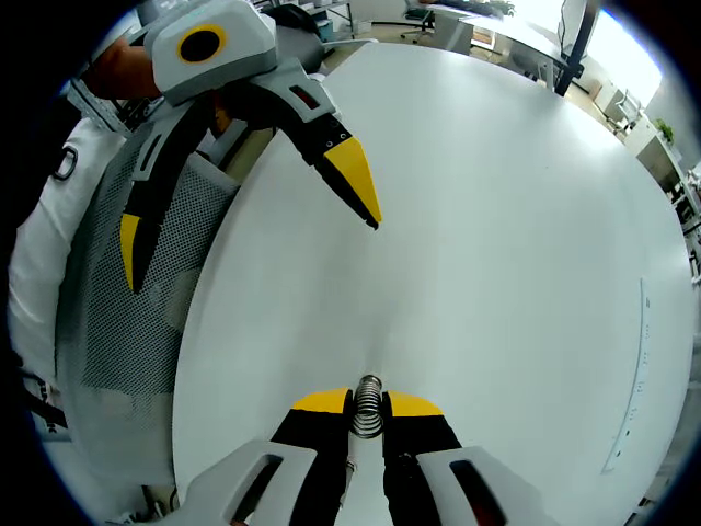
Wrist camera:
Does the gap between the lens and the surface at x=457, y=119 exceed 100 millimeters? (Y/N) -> Y
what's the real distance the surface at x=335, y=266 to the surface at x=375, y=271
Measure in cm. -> 3.3 centimeters
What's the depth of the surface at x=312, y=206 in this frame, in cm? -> 21.2 centimeters
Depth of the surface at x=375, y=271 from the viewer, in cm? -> 19.0 centimeters
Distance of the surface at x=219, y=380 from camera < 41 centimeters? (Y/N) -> Y
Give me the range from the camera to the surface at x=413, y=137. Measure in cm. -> 22.5 centimeters
